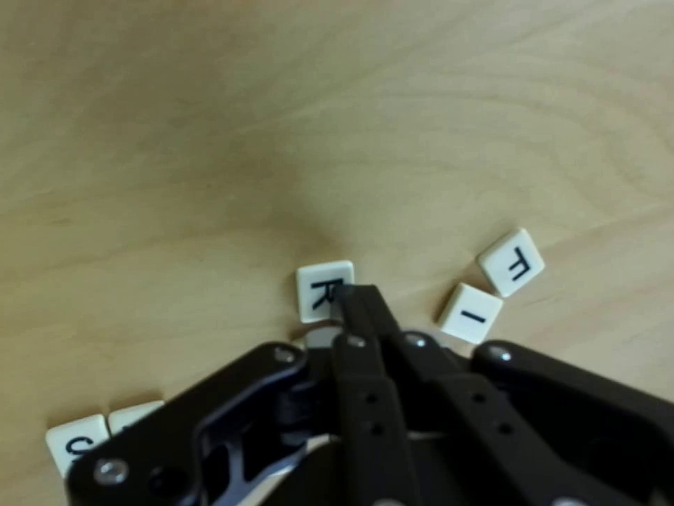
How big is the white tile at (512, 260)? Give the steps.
Real size ≈ 2.0 cm
Endpoints: (489, 278), (535, 245)
Apparent size = √((535 − 489)² + (278 − 245)²) = 57 px
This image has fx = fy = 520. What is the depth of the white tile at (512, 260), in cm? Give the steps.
Distance = focal length × real size / apparent size = 520 × 2.0 / 57 = 18.2 cm
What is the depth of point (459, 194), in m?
0.17
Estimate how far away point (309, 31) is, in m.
0.14
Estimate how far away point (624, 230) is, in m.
0.19
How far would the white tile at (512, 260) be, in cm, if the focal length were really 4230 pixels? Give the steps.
Distance = focal length × real size / apparent size = 4230 × 2.0 / 57 = 148.4 cm
